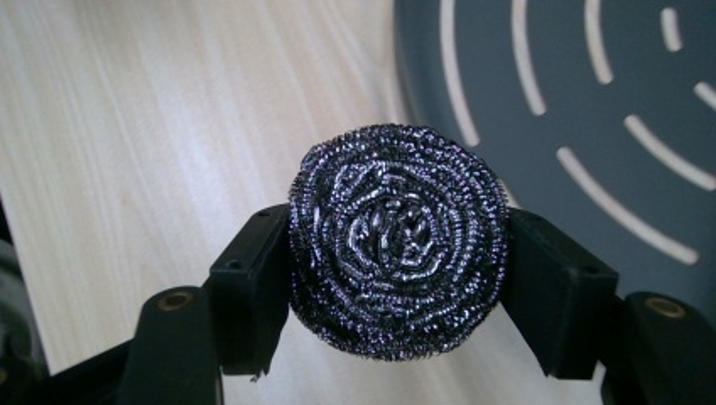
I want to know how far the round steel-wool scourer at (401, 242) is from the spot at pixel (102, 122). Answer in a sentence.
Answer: My estimate is 225 mm.
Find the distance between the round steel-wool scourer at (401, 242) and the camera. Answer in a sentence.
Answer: Its depth is about 72 mm.
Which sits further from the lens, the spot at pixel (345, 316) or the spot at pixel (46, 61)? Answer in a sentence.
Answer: That would be the spot at pixel (46, 61).
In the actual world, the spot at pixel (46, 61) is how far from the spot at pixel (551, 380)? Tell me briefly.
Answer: roughly 343 mm
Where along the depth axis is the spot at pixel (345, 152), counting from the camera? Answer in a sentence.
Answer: The camera is 76 mm from the spot at pixel (345, 152).
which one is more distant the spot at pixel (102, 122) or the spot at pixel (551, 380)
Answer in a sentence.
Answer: That would be the spot at pixel (102, 122).
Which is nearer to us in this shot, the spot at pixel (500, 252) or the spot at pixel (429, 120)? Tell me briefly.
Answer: Going with the spot at pixel (500, 252).
